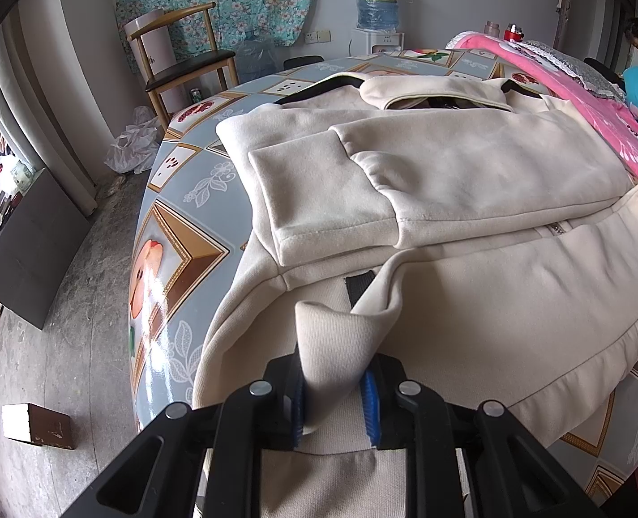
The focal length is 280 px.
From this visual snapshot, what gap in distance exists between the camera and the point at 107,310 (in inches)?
28.50

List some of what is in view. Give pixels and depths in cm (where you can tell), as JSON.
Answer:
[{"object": "glossy blue cloth", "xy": [181, 237], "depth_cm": 19.4}, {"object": "small box", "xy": [38, 425]}, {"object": "cream jacket", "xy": [464, 184], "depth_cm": 17.7}, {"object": "wooden chair", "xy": [181, 59]}]

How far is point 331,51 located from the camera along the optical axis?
58.06 inches

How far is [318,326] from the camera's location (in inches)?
3.51

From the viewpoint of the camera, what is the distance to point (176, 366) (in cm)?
13.7

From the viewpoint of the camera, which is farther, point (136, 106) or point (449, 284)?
point (136, 106)

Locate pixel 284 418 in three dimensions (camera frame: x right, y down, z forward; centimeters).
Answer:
(-1.0, 4.4, 6.8)

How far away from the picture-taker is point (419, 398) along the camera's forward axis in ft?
0.23

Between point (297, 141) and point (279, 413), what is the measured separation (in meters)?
0.19

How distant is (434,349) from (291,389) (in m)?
0.07

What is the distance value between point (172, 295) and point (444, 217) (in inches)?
6.95

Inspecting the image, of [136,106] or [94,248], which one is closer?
[94,248]

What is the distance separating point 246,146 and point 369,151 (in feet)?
0.34

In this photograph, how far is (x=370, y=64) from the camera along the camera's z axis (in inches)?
15.71

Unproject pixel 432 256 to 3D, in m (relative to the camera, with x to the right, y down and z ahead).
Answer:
(0.063, -0.002, 0.143)

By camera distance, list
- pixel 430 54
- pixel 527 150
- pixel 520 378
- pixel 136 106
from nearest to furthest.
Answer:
pixel 520 378, pixel 527 150, pixel 430 54, pixel 136 106

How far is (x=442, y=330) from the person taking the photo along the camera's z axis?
122 mm

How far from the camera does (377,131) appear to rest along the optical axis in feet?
0.69
